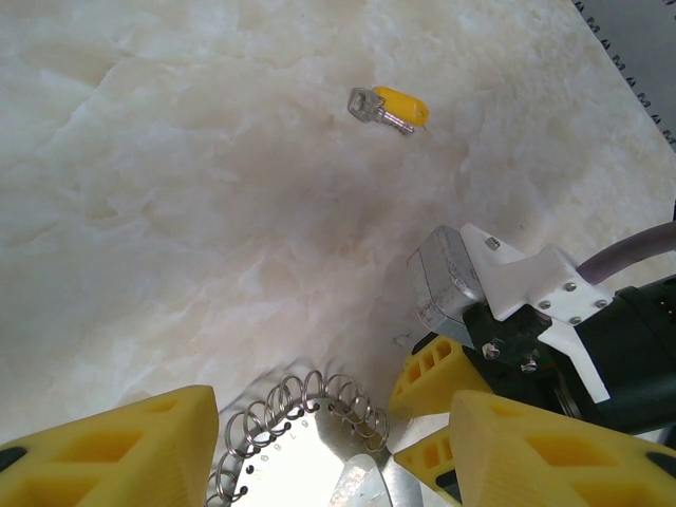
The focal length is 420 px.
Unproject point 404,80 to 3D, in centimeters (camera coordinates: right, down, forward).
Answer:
(5.8, -13.9, 32.6)

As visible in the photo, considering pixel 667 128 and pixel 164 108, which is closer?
pixel 164 108

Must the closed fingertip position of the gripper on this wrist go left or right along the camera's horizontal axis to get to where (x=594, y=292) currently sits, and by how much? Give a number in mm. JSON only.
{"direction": "right", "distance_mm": 85}

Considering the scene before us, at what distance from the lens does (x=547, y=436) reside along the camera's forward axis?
0.234 feet

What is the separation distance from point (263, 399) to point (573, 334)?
0.152 meters

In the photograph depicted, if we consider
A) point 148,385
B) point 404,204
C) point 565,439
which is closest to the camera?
point 565,439

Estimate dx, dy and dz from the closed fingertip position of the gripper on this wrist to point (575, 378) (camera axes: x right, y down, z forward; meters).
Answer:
(0.097, 0.014, 0.071)

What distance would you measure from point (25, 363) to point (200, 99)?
16.9 cm

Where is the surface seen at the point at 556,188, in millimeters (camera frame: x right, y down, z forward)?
(202, -62, 371)

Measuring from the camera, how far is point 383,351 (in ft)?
0.852

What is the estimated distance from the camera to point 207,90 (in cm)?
25.5

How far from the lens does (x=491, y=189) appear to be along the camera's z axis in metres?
0.336

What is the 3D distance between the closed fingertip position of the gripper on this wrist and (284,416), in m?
0.144

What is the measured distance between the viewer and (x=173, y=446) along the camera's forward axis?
71mm

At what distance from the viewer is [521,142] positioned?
1.202 feet

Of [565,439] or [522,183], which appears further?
[522,183]

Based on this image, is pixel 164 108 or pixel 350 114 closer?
pixel 164 108

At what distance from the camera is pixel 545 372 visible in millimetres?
173

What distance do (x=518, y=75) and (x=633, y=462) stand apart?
0.408m

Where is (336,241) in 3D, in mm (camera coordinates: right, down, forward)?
(3, -10, 266)

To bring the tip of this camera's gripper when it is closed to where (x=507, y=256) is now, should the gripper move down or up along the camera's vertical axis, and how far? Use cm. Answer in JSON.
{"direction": "up", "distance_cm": 3.5}

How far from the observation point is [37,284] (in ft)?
0.637

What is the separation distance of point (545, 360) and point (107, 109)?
0.832 ft

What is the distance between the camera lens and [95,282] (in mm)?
204

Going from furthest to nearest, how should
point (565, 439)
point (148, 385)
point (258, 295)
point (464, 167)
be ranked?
point (464, 167) > point (258, 295) > point (148, 385) > point (565, 439)

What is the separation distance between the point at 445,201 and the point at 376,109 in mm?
85

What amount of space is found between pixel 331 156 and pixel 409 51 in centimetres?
13.2
